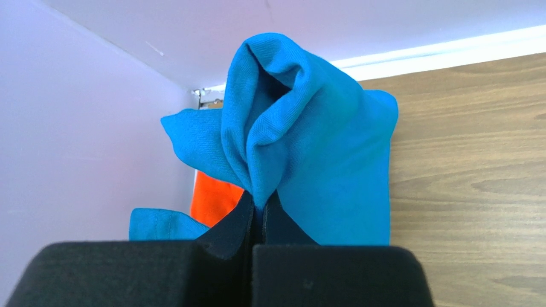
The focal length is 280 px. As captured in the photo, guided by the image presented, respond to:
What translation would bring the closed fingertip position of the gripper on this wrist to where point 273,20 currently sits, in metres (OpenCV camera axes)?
(0.004, -0.172, 0.161)

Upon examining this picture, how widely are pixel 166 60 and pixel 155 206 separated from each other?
8.23 inches

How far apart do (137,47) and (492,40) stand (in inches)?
16.76

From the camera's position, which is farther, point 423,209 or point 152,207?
point 152,207

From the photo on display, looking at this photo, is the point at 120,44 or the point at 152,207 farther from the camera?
the point at 152,207

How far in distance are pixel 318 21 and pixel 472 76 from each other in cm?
18.5

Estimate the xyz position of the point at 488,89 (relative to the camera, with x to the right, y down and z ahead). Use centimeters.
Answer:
(23.6, -7.5, 30.3)

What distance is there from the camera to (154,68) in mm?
409

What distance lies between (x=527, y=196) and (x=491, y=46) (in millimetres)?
167

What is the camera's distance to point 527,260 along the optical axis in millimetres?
265

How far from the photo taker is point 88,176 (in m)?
0.315

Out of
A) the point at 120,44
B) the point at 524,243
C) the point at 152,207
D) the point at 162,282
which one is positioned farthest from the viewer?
the point at 152,207

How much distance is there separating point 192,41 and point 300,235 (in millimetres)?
338

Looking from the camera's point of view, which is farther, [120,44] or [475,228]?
[120,44]

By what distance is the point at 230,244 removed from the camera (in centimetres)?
7.4

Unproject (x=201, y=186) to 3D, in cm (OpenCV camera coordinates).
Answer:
(-10.6, 4.2, 40.3)

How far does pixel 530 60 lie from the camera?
293 mm

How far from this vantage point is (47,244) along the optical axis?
0.275 m

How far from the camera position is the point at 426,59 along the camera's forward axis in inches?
13.03

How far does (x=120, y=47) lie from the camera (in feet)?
1.181

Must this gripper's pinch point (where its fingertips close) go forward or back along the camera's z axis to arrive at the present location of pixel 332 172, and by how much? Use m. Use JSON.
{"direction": "forward", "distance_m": 0.031}

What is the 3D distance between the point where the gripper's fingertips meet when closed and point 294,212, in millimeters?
32

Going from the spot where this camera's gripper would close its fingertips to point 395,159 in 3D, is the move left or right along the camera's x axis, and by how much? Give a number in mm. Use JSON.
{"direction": "right", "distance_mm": 149}

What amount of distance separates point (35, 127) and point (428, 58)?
0.436 metres

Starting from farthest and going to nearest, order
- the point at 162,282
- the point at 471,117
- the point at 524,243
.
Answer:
the point at 471,117, the point at 524,243, the point at 162,282

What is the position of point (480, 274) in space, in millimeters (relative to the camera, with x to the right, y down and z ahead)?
(208, 119, 277)

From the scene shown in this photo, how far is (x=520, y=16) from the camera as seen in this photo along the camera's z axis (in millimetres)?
279
